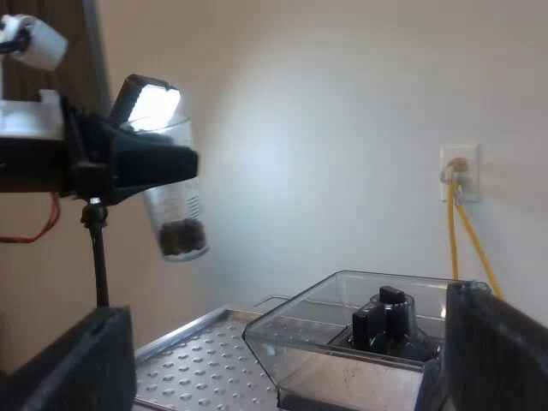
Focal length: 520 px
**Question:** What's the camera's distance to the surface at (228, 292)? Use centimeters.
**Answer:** Approximately 151 cm.

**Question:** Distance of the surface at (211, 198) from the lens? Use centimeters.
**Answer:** Approximately 151 cm.

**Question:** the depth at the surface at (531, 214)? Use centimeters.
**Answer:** Approximately 108 cm.

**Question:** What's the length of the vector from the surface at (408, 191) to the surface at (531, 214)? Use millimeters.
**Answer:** Approximately 257 mm.

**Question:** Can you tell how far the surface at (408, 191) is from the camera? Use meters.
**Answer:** Approximately 1.21 m.

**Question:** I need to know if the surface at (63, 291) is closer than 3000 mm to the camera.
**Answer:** Yes.

